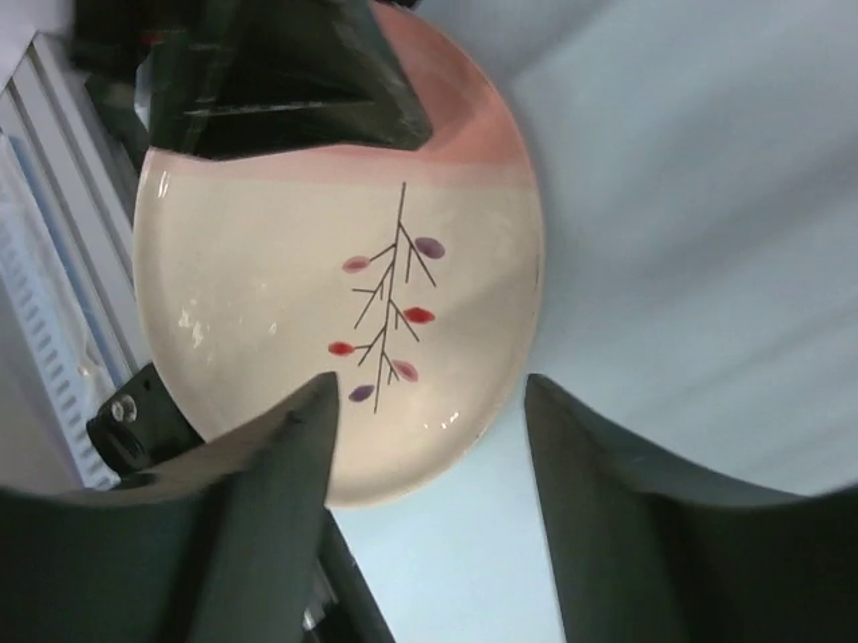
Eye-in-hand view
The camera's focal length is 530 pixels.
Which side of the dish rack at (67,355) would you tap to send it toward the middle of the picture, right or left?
left
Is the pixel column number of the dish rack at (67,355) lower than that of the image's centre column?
yes
